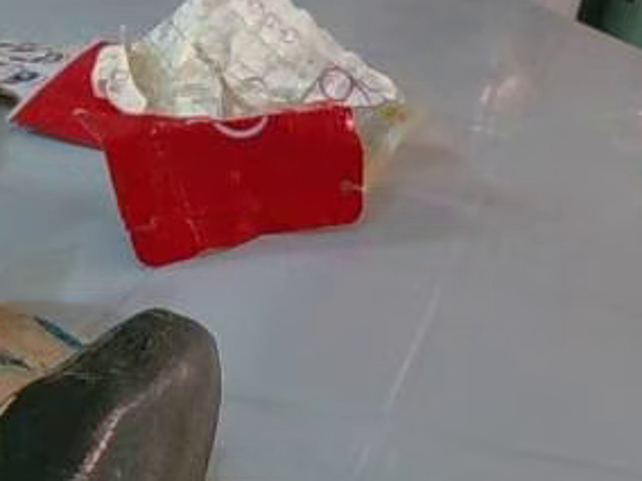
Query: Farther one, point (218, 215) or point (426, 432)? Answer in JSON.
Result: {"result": "point (218, 215)"}
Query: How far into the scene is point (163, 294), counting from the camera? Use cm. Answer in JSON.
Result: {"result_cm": 33.2}
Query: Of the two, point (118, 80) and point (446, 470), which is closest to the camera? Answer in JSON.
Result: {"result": "point (446, 470)"}
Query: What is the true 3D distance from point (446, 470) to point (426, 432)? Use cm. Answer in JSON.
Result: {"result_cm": 1.8}
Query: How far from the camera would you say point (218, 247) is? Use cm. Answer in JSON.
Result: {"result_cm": 36.7}
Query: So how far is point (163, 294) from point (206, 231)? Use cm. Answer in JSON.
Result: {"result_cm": 4.0}
